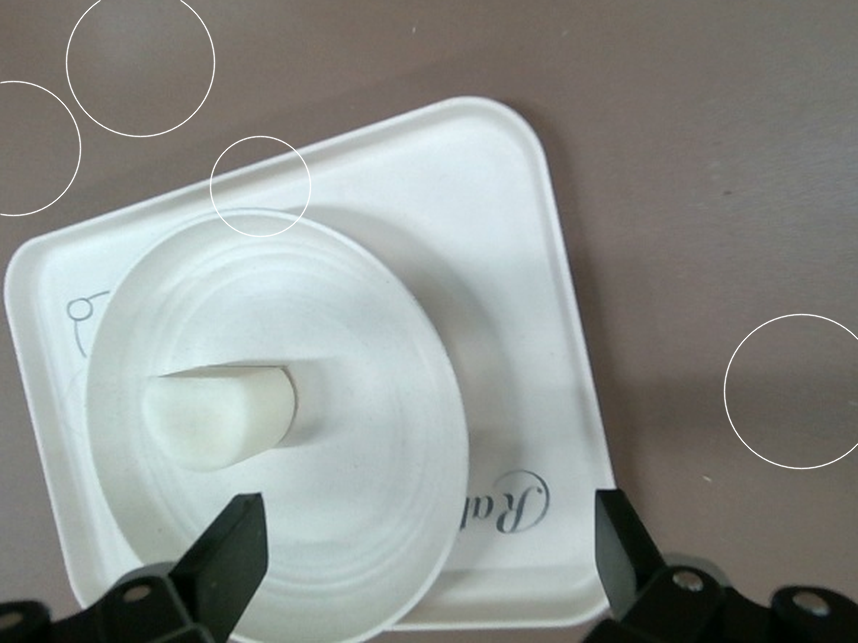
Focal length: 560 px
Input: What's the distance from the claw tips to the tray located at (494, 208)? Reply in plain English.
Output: Estimated at 12.2 cm.
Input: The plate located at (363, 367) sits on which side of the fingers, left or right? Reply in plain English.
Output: From what I can see, left.
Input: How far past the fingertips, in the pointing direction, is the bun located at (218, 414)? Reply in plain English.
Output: About 7.7 cm along the axis.
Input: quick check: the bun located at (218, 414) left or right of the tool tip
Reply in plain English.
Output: The answer is left.
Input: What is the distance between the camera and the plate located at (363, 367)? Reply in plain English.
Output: Looks like 25.9 cm.
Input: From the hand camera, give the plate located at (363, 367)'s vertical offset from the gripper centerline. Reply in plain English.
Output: A correction of 1.6 cm up.
